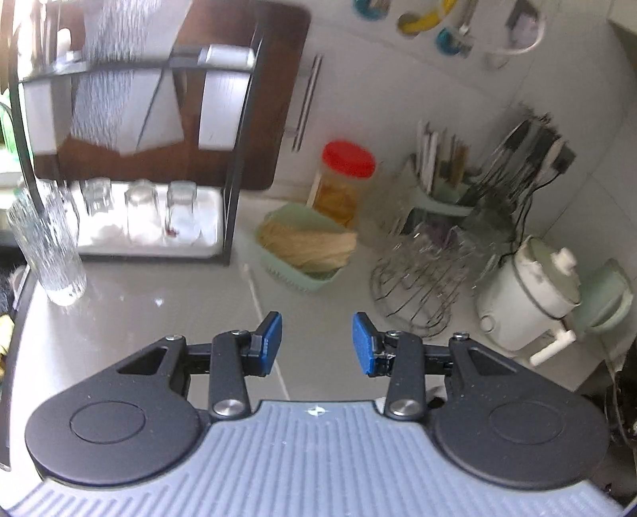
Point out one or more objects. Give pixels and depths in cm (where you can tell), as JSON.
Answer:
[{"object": "green basket", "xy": [307, 247], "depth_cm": 43.7}, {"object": "red-lidded jar", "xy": [342, 179], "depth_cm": 47.3}, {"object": "white cooker", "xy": [530, 294], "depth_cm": 42.3}, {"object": "tall ribbed glass", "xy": [52, 251]}, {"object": "wire glass stand", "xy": [430, 271]}]

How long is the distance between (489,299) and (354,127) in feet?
1.365

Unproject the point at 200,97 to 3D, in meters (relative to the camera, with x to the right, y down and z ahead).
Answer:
(-0.124, -0.163, 0.269)

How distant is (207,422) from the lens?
0.055 m

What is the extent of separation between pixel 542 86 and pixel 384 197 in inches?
19.20

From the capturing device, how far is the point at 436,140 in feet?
1.405

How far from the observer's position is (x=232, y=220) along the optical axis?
0.386 metres

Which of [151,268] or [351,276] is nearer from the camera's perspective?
[151,268]

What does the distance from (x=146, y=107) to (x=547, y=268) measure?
2.075ft

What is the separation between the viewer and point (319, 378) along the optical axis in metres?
0.371

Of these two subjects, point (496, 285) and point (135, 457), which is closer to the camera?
point (135, 457)

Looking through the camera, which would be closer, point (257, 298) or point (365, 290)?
point (257, 298)

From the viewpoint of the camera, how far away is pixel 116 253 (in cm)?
37.2

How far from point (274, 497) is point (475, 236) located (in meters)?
0.539

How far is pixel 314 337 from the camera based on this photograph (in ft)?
1.353

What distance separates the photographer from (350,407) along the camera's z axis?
6.0cm

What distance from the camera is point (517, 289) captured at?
445 millimetres

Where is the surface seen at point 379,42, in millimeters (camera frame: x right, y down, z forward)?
(97, -330, 381)
